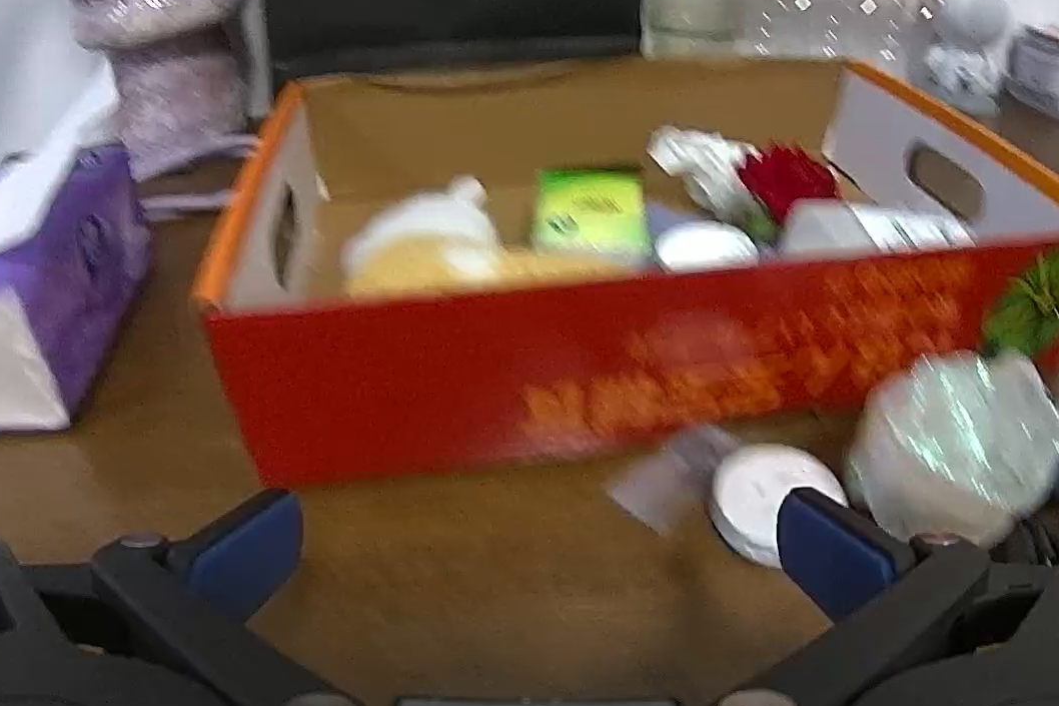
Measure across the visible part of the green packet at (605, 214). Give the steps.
Real size ≈ 5.1 cm
Endpoints: (536, 205), (647, 221)
Apparent size = √((647 − 536)² + (221 − 205)²) = 112 px
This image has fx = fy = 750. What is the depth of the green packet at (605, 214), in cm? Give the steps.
Depth = focal length × real size ÷ apparent size = 750 × 5.1 ÷ 112 = 34.2 cm
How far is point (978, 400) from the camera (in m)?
0.187
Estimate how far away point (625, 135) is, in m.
0.425
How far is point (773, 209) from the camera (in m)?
0.337
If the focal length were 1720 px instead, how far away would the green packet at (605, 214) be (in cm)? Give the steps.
Depth = focal length × real size ÷ apparent size = 1720 × 5.1 ÷ 112 = 78.3 cm
